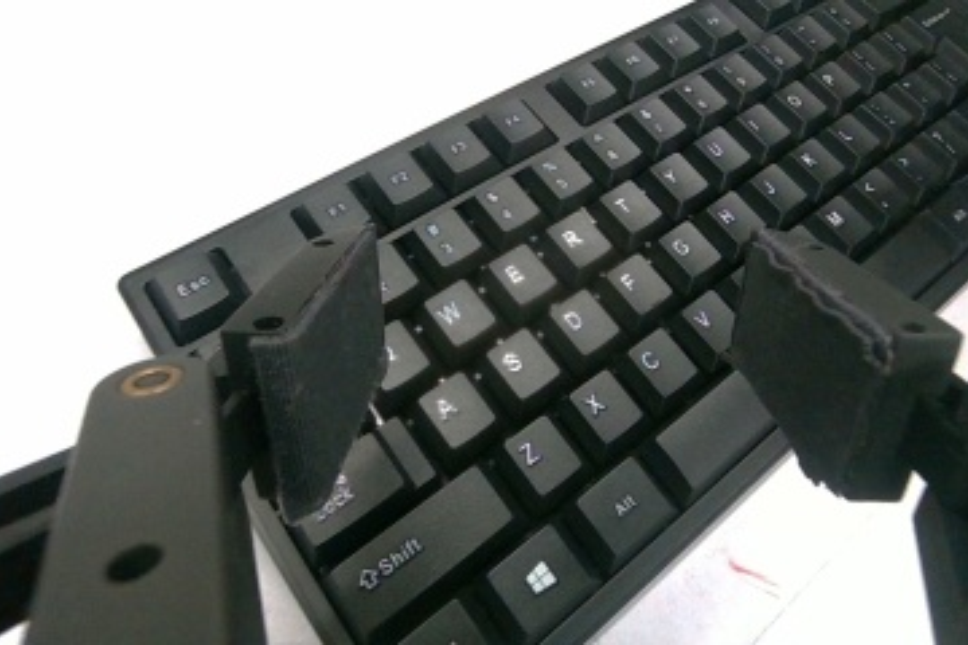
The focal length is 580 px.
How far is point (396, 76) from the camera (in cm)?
19.7
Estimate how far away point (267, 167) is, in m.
0.174
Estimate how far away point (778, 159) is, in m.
0.182
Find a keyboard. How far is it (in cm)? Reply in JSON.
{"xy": [867, 124], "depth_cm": 18.7}
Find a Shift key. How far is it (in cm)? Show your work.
Position in the image: (404, 571)
Endpoints: (395, 522), (448, 593)
Apparent size = √((448 − 395)² + (593 − 522)²) = 89 px
True size ≈ 1.8 cm
Depth = focal length × true size / apparent size = 580 × 1.8 / 89 = 11.7 cm
